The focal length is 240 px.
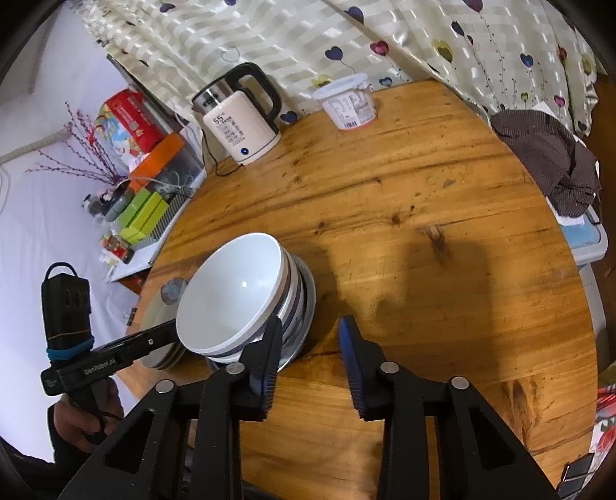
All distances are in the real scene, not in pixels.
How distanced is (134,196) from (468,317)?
3.040 feet

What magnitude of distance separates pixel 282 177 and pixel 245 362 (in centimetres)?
37.4

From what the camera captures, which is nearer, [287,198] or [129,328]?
[287,198]

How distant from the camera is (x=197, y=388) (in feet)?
0.228

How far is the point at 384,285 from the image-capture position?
0.629 ft

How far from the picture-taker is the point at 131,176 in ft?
2.165

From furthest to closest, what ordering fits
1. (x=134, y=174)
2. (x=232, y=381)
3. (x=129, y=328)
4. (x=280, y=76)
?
1. (x=134, y=174)
2. (x=280, y=76)
3. (x=129, y=328)
4. (x=232, y=381)

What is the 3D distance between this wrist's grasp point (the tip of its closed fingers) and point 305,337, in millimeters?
33

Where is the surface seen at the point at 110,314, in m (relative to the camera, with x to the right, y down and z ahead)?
(-1.079, 0.289, 0.937)

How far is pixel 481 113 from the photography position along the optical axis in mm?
392

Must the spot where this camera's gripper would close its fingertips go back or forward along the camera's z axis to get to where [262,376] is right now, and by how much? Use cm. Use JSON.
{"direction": "back", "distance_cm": 5.4}

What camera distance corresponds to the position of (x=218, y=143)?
0.700m

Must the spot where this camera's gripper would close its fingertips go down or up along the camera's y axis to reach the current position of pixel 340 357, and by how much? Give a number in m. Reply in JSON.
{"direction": "down", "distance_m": 0.040}

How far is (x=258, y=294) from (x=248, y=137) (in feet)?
1.492

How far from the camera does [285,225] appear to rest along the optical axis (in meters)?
0.314

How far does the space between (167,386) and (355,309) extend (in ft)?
0.520

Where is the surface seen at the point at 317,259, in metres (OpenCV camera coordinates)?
(0.010, -0.002, 0.249)

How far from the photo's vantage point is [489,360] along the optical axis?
0.374 ft

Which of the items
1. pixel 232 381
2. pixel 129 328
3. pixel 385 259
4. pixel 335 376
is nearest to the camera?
pixel 232 381

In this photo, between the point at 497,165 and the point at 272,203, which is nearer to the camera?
the point at 497,165

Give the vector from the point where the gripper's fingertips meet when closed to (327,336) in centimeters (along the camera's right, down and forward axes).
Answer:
(1.6, 2.7, 6.3)

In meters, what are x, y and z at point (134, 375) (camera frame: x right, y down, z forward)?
(-0.322, 0.213, 0.314)

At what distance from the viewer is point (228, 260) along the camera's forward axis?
21.3 centimetres

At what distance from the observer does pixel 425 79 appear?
0.411 meters

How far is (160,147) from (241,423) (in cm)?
87.4

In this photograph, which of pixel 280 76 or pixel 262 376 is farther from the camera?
pixel 280 76

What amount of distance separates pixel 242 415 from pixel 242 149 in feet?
1.920
